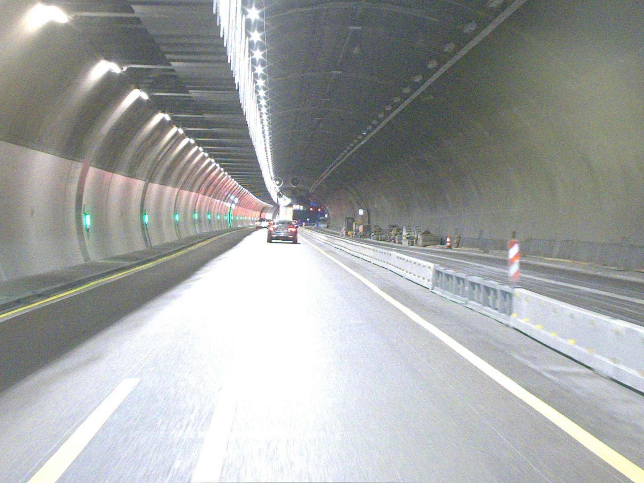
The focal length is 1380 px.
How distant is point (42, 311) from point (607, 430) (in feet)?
41.9

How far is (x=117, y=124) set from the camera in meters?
41.6

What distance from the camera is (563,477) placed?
8152 mm

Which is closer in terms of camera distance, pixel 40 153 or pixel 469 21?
pixel 40 153

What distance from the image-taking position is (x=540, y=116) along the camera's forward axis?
4967 cm

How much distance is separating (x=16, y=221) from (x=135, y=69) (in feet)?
25.6

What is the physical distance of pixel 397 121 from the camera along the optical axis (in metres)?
79.9

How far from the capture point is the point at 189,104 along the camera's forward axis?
47595 mm

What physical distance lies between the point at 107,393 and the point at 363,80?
55.0m

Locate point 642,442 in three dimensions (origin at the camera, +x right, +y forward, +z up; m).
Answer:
(2.19, 9.48, -1.36)

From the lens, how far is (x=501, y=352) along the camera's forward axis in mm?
15579

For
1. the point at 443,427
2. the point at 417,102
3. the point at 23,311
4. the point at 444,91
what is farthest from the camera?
the point at 417,102

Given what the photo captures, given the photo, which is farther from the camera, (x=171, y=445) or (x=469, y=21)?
(x=469, y=21)

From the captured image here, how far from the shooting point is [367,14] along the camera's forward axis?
43904mm

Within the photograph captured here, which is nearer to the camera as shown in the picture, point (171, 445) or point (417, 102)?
point (171, 445)

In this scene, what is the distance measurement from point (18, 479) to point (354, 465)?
202cm

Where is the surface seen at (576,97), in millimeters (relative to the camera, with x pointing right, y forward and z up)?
(7899, 42995, 4445)

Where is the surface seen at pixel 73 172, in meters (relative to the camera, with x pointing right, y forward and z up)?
(-6.88, 37.94, 1.89)

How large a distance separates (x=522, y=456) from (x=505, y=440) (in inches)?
24.2

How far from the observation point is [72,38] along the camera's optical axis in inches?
1108

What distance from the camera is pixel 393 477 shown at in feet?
26.3

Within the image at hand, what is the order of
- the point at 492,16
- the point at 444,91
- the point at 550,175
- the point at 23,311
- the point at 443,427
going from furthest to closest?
the point at 444,91 → the point at 550,175 → the point at 492,16 → the point at 23,311 → the point at 443,427

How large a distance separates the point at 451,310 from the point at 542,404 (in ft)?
36.0
